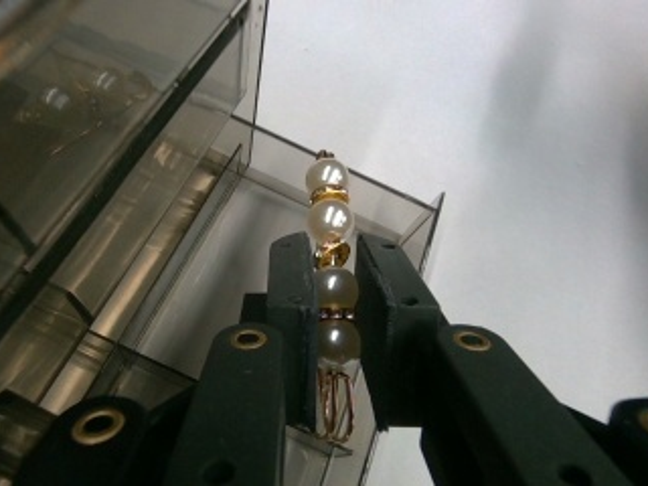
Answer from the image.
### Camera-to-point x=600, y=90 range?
229 mm

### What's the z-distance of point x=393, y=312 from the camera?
74 mm

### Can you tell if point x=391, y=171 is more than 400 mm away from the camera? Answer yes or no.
No

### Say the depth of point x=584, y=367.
156 mm

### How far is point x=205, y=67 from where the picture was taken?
95 mm

